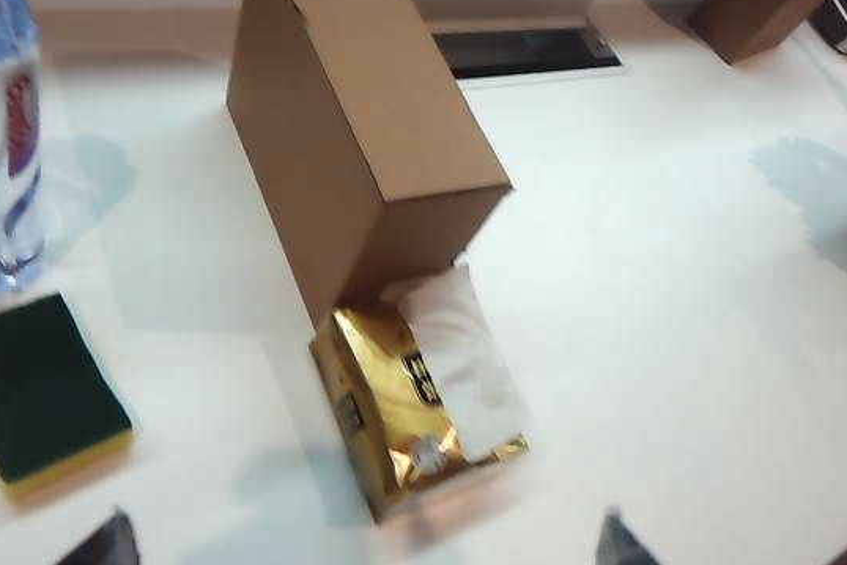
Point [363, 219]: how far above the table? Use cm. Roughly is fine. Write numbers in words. fourteen centimetres
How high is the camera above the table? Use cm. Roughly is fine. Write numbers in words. forty-seven centimetres
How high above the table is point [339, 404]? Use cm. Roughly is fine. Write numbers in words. two centimetres
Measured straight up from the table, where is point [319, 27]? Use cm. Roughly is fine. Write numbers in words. seventeen centimetres
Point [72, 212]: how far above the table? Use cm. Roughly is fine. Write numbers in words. zero centimetres
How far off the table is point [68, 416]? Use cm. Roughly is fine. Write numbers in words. three centimetres
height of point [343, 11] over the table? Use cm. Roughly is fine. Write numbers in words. eighteen centimetres
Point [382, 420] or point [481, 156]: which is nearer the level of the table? point [382, 420]
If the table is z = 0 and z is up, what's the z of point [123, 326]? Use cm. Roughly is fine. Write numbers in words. zero centimetres
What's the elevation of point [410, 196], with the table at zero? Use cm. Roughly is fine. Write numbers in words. seventeen centimetres
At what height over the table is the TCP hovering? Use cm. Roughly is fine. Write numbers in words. thirty-seven centimetres
